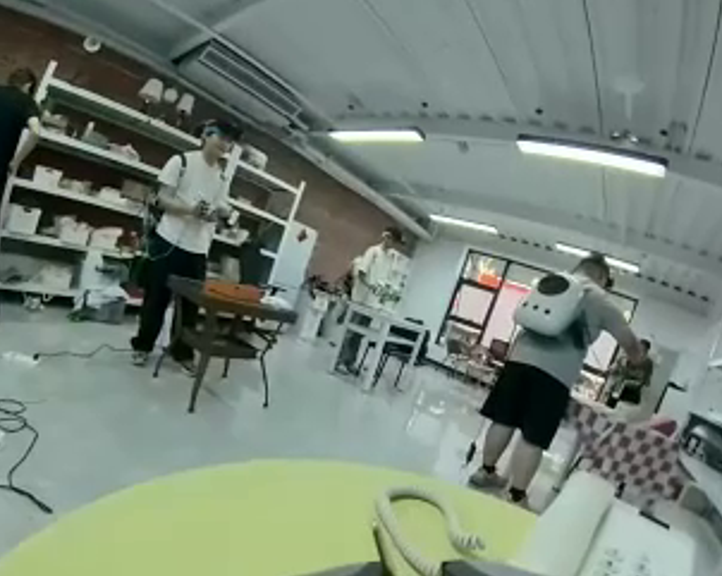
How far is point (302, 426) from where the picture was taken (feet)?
6.6 feet
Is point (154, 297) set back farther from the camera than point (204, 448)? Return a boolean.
true
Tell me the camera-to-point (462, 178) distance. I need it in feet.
14.4 feet
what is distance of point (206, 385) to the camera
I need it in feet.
7.1 feet
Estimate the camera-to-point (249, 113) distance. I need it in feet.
13.3 feet
